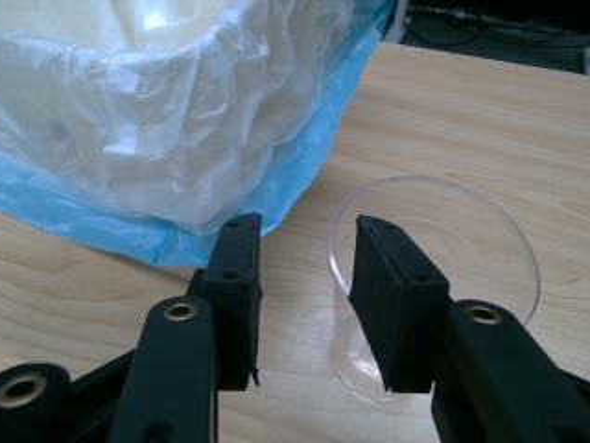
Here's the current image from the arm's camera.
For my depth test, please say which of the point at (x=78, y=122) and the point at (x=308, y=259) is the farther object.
I think the point at (x=308, y=259).

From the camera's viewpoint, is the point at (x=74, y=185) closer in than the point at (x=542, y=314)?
yes

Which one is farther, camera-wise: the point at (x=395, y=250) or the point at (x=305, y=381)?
The farther one is the point at (x=305, y=381).

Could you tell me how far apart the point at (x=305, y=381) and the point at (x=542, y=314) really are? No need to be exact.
It comes to 14 cm.

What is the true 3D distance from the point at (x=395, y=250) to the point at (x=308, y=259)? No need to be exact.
About 16 cm, straight-line.

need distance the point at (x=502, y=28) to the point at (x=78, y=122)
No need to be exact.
Approximately 206 cm.

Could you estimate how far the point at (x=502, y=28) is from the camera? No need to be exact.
The depth is 177 cm.

